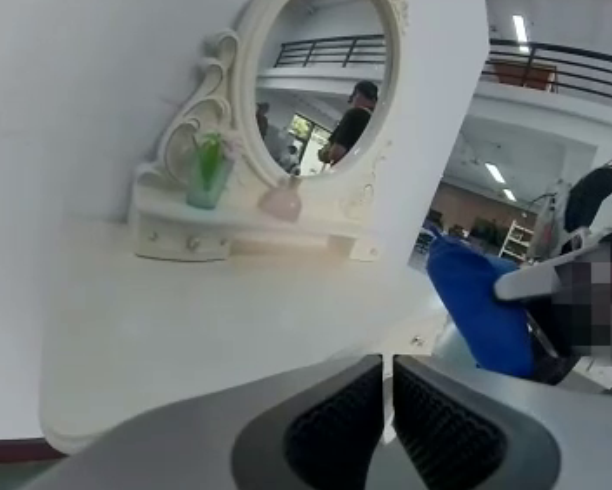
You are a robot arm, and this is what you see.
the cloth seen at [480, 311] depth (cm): 18.9
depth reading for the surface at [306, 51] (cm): 57.3
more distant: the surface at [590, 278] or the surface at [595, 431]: surface at [590, 278]
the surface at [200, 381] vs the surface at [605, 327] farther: surface at [200, 381]
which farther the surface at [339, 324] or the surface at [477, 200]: surface at [477, 200]
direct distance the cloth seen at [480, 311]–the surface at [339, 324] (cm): 29.4
